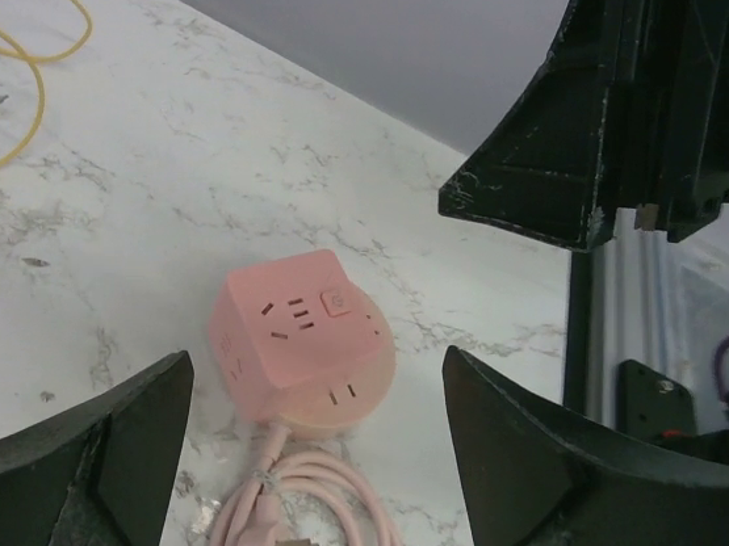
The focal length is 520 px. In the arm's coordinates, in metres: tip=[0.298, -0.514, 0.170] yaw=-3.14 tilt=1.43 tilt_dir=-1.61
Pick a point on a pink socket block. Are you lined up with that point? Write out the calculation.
Pink socket block: pixel (302, 330)
Going straight down, the gripper lands at: (236, 477)
Error right in the picture ~ 0.013 m
Error up in the picture ~ 0.047 m
Picture right, in the arm's axes = (cos(yaw), sin(yaw)) = (cos(-3.14), sin(-3.14)) = (-1.000, -0.002)
Picture up, in the arm's axes = (-sin(yaw), cos(yaw)) = (0.002, -1.000)
Move = error right * picture right + error up * picture up = 0.013 * (-1.000, -0.002) + 0.047 * (0.002, -1.000) = (-0.013, -0.047) m
New position = tip + move = (0.298, -0.514) + (-0.013, -0.047) = (0.285, -0.561) m
Length of the move = sqrt((-0.013)**2 + (-0.047)**2) = 0.049 m
Lined up (within 0.02 m)? 0.049 >= 0.02, so no
